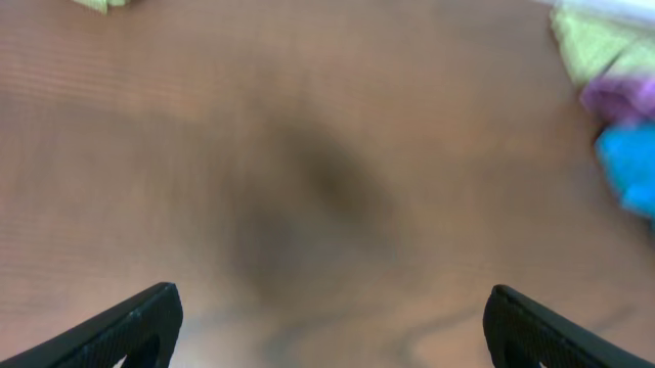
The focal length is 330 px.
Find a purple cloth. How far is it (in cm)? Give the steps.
Position in the image: (617, 97)
Edge pixels: (618, 77), (618, 123)
Span in pixels = 123 - 77 = 46 px
Actual span: about 6.3 cm
Distance = focal length * actual span / span in pixels = 330 * 6.3 / 46 = 45.2 cm
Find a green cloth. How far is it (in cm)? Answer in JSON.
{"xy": [597, 39], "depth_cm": 52.7}
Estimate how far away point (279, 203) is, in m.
0.32
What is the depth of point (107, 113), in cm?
31.5
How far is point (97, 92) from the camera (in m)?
0.32
